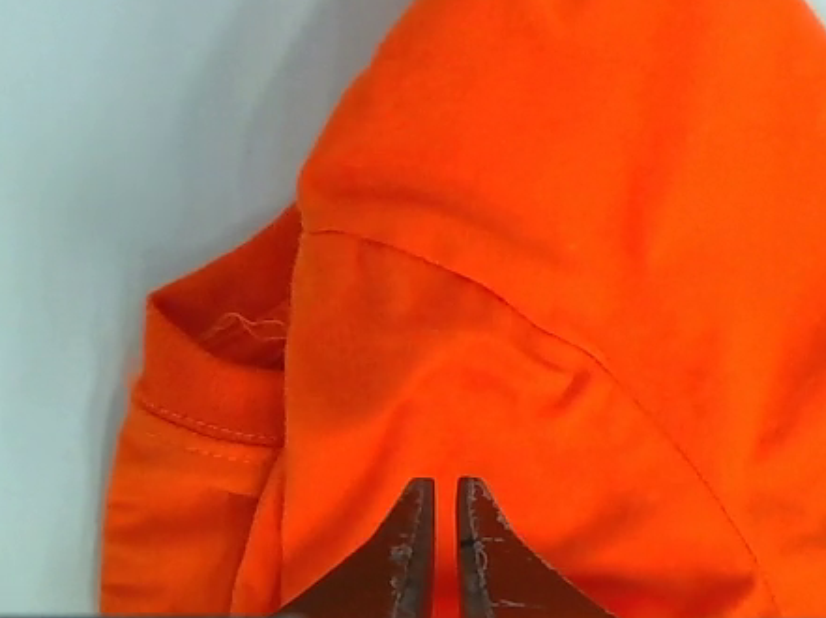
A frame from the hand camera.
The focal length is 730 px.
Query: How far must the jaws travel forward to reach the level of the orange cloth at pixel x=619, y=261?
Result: Estimated 6.5 centimetres.
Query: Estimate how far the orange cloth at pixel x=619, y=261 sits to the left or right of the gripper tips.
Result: I'd say 4.4 centimetres right.
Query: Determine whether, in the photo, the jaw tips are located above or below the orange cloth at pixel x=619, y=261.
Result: In the photo, the jaw tips are below the orange cloth at pixel x=619, y=261.
